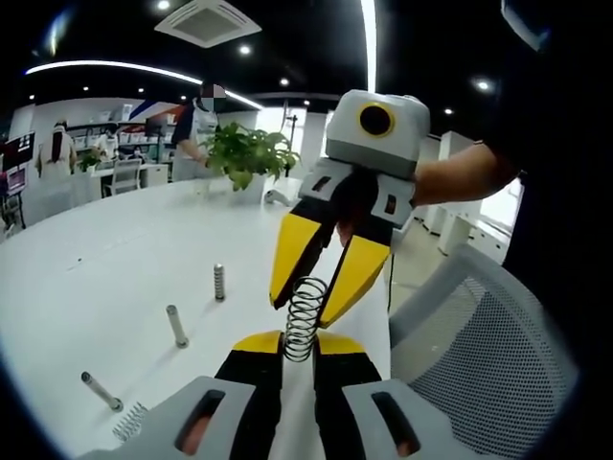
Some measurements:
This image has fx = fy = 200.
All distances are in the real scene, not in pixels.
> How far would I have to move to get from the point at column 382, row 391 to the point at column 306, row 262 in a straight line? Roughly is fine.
0.07 metres
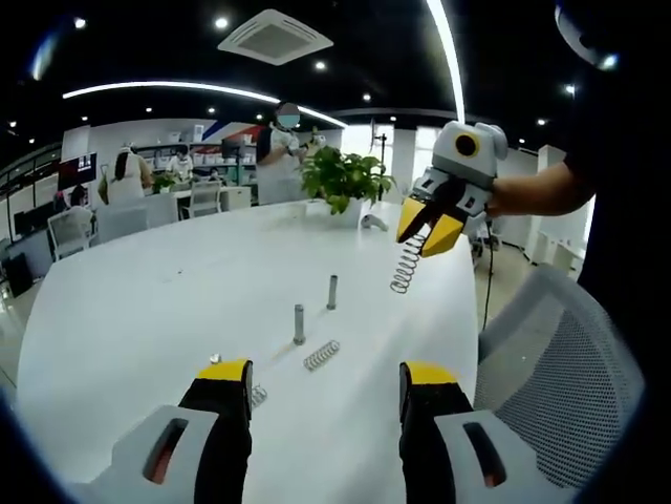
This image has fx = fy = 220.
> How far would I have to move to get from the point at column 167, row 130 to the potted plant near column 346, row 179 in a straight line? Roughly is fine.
4.77 metres
